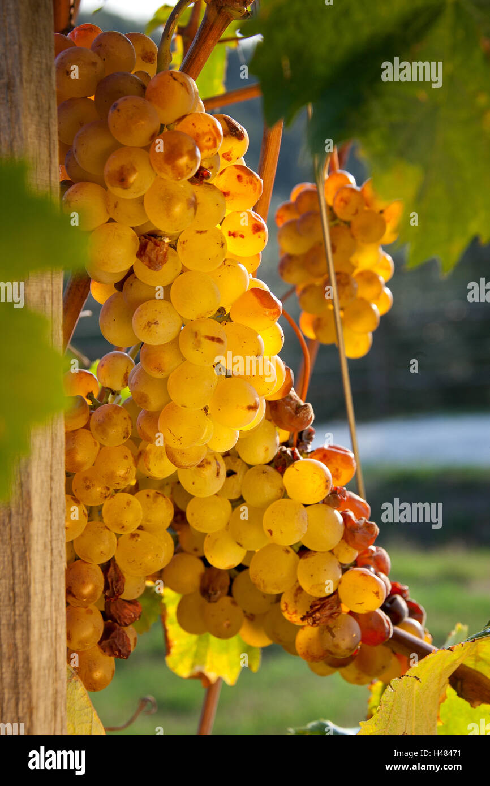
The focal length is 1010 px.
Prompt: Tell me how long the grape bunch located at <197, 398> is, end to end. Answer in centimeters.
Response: 17.9 cm.

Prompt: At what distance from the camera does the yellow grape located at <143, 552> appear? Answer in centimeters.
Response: 28.8 cm.

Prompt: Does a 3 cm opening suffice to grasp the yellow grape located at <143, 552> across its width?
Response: Yes.

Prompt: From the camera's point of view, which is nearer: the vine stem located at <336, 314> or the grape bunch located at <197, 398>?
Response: The grape bunch.

